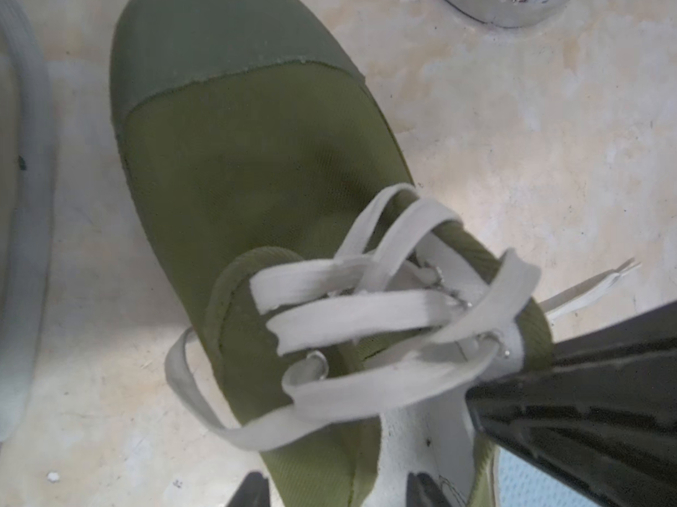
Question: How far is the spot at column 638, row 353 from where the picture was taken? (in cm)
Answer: The z-distance from the camera to the spot at column 638, row 353 is 7.6 cm.

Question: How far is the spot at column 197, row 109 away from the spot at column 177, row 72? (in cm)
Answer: The distance separating the spot at column 197, row 109 and the spot at column 177, row 72 is roughly 1.4 cm.

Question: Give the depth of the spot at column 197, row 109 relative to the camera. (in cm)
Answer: The spot at column 197, row 109 lies at roughly 11.3 cm from the camera.

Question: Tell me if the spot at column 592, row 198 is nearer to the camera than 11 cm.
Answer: no

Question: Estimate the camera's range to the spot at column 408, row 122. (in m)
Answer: From the viewpoint of this photo, the spot at column 408, row 122 is 0.196 m away.

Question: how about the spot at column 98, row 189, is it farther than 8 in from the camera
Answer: no

